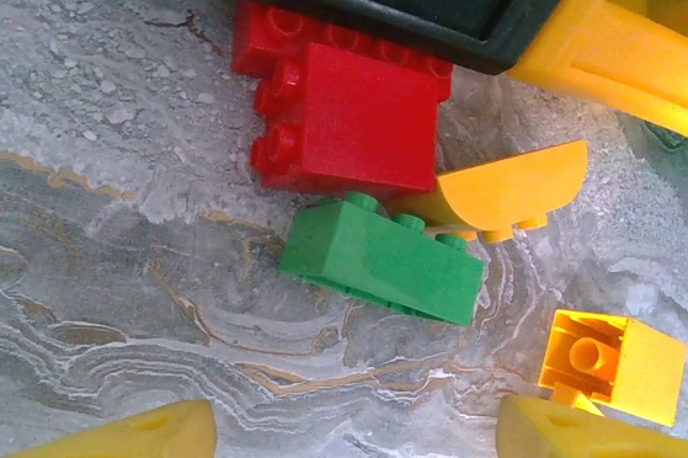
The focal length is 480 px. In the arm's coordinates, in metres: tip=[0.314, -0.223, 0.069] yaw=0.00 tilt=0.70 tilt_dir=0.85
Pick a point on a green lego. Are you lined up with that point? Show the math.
Green lego: at (384, 255)
Spot straight below the gripper: (264, 374)
Offset right in the picture ≈ 0.021 m
Offset up in the picture ≈ 0.034 m
Picture right, in the arm's axes = (cos(yaw), sin(yaw)) = (cos(0.00), sin(0.00)) = (1.000, 0.000)
Picture up, in the arm's axes = (-sin(yaw), cos(yaw)) = (0.000, 1.000)
Move = offset right × picture right + offset up × picture up = 0.021 × (1.000, 0.000) + 0.034 × (0.000, 1.000) = (0.021, 0.034) m
Target = tip + move = (0.314, -0.223) + (0.021, 0.034) = (0.335, -0.189) m
Length of the move = √(0.021² + 0.034²) = 0.040 m
Lined up (within 0.02 m)? 0.040 ≥ 0.02, so no
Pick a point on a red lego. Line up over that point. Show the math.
Red lego: at (347, 120)
Spot straight below the gripper: (264, 374)
Offset right in the picture ≈ 0.010 m
Offset up in the picture ≈ 0.067 m
Picture right, in the arm's axes = (cos(yaw), sin(yaw)) = (cos(0.00), sin(0.00)) = (1.000, 0.000)
Picture up, in the arm's axes = (-sin(yaw), cos(yaw)) = (0.000, 1.000)
Move = offset right × picture right + offset up × picture up = 0.010 × (1.000, 0.000) + 0.067 × (0.000, 1.000) = (0.010, 0.067) m
Target = tip + move = (0.314, -0.223) + (0.010, 0.067) = (0.324, -0.156) m
Length of the move = √(0.010² + 0.067²) = 0.068 m
Lined up already (within 0.02 m)? 0.068 ≥ 0.02, so no
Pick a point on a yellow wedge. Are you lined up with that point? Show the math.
Yellow wedge: at (507, 187)
Spot straight below the gripper: (264, 374)
Offset right in the picture ≈ 0.063 m
Offset up in the picture ≈ 0.054 m
Picture right, in the arm's axes = (cos(yaw), sin(yaw)) = (cos(0.00), sin(0.00)) = (1.000, 0.000)
Picture up, in the arm's axes = (-sin(yaw), cos(yaw)) = (0.000, 1.000)
Move = offset right × picture right + offset up × picture up = 0.063 × (1.000, 0.000) + 0.054 × (0.000, 1.000) = (0.063, 0.054) m
Target = tip + move = (0.314, -0.223) + (0.063, 0.054) = (0.377, -0.169) m
Length of the move = √(0.063² + 0.054²) = 0.083 m
Lined up (within 0.02 m)? 0.083 ≥ 0.02, so no
